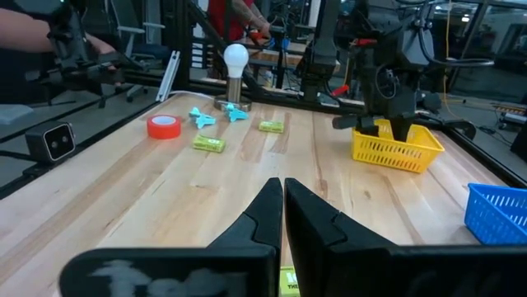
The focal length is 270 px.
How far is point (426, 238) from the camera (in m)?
0.330
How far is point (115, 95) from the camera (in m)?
3.101
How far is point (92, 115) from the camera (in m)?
2.551
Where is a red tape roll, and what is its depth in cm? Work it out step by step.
Pixel: (163, 124)
Opposite edges: (147, 127), (180, 127)
Apparent size = 180 - 147 = 33 px
Actual size: about 5.7 cm
Distance = focal length * actual size / apparent size = 270 * 5.7 / 33 = 46.6 cm
